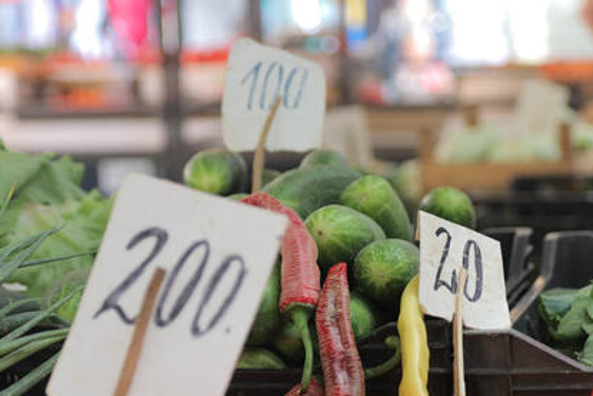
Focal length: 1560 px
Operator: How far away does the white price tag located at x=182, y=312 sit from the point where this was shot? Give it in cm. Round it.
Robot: 88 cm
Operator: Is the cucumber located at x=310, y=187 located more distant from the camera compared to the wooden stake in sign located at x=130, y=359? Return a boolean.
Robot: true
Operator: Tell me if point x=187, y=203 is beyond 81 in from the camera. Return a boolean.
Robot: false
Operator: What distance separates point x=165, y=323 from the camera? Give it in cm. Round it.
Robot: 87 cm
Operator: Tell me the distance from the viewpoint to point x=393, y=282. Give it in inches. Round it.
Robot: 46 in
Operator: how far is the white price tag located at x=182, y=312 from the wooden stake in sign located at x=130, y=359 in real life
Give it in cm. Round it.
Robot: 4 cm
